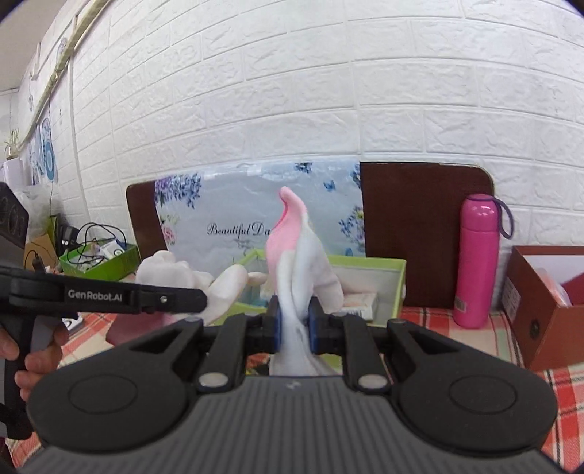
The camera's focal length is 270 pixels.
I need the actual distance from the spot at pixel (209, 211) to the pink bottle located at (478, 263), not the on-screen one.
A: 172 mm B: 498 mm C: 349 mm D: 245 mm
B
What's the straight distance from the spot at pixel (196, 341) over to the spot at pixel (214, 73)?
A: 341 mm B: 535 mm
B
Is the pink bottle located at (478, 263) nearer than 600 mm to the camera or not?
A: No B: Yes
B
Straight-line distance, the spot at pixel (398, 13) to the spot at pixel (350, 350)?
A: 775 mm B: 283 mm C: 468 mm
C
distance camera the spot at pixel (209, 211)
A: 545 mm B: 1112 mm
A
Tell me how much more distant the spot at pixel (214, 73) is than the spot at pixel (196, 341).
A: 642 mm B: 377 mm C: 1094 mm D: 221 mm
B
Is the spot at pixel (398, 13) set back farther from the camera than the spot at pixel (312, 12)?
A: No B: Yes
A
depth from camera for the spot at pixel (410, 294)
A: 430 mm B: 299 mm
A
